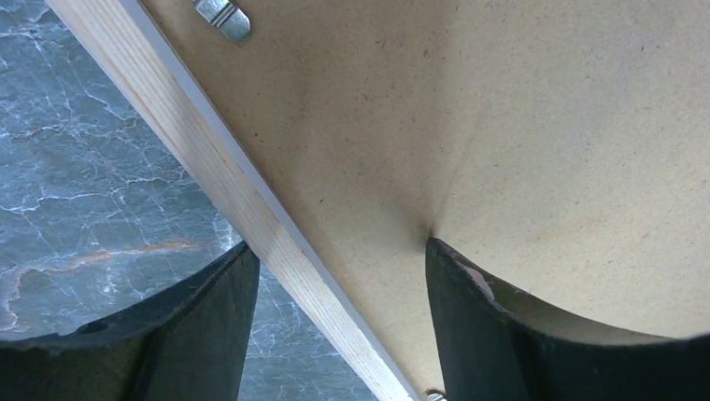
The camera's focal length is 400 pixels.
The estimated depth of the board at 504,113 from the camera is 12 cm.
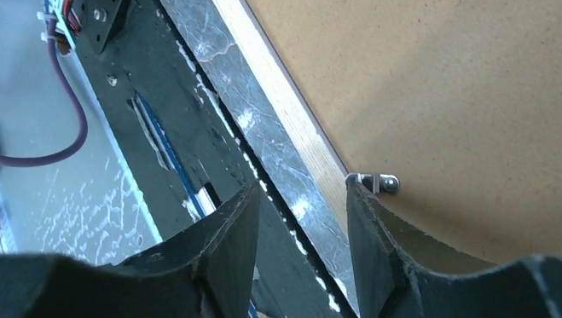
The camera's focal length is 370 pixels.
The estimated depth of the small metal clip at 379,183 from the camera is 15 cm.
